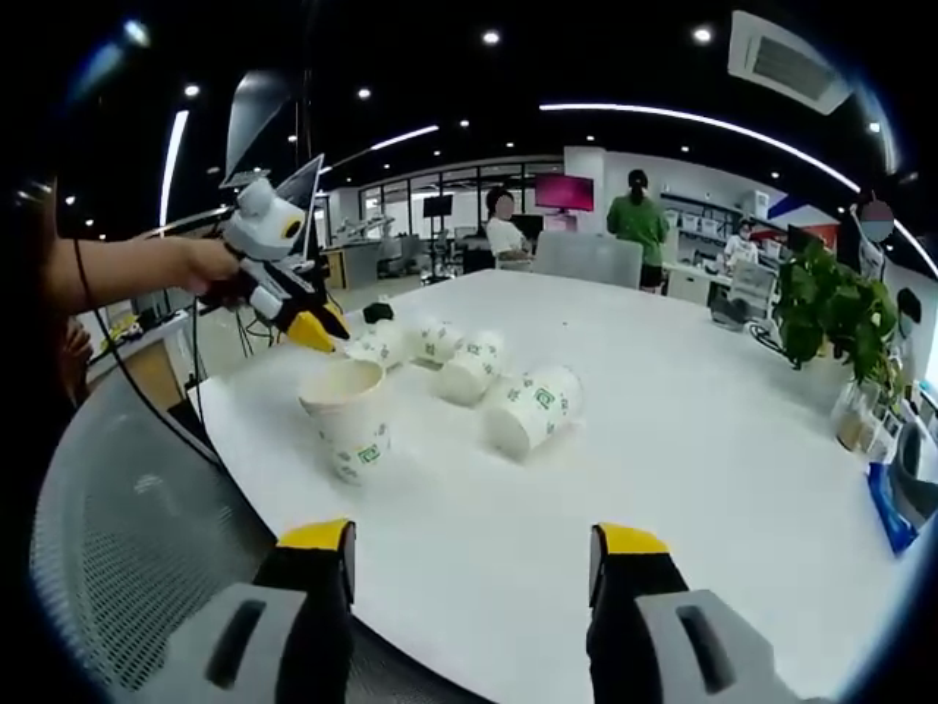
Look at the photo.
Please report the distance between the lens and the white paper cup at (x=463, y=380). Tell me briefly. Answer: Around 13.3 in.
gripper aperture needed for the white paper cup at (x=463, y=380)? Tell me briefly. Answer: roughly 2.1 in
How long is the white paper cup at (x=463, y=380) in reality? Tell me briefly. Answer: Estimated 3.8 in.
